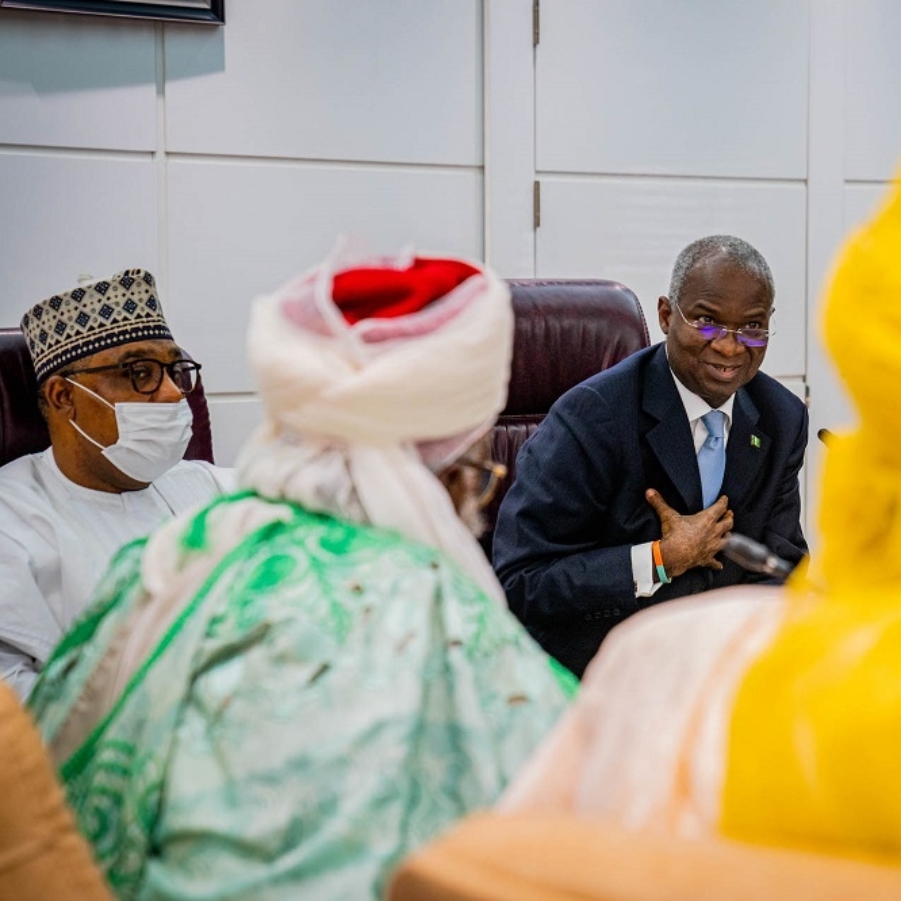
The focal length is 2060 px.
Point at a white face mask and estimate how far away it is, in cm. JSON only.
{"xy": [145, 436], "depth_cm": 265.3}
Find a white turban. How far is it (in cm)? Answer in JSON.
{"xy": [378, 399], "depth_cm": 186.8}
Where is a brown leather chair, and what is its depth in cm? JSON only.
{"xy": [559, 355], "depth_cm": 299.0}
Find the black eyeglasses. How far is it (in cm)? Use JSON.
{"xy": [152, 374], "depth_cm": 268.8}
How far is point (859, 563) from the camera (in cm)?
155.7
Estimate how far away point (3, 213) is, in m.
3.22
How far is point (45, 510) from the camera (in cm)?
260.4
